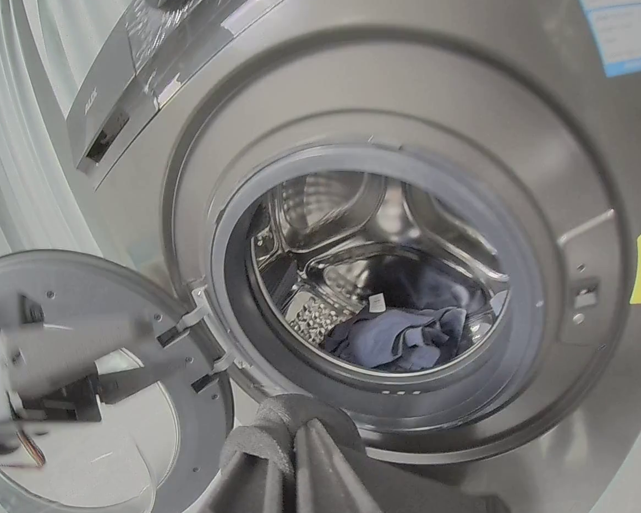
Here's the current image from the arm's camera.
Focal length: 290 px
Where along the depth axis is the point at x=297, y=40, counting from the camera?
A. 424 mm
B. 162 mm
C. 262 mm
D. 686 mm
B.
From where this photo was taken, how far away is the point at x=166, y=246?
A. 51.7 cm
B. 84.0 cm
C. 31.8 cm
C.
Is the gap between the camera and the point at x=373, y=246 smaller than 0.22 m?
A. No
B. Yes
A.
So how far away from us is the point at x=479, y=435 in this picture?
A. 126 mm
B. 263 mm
B.
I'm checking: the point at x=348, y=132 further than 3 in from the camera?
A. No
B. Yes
B.
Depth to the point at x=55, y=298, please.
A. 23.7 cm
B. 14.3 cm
A.
